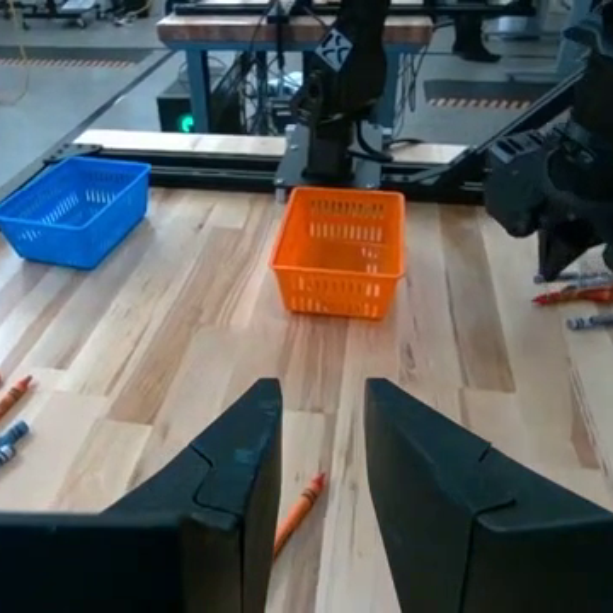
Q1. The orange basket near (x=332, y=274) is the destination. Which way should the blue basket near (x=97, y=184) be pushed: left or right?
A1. right

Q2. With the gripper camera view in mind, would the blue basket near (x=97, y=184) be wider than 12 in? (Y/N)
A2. N

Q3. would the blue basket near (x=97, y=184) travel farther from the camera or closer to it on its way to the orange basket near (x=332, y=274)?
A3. closer

